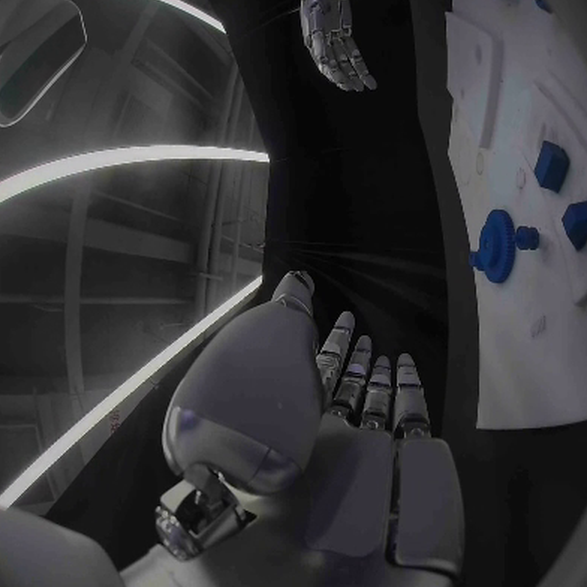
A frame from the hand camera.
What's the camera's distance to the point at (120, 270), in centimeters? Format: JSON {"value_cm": 155.2}
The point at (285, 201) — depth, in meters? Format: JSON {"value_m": 1.485}
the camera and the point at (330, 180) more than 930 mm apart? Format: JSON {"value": true}
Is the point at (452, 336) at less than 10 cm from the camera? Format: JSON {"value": false}
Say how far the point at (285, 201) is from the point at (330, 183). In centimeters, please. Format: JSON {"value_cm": 38.3}
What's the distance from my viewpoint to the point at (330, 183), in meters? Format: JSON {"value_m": 1.255}
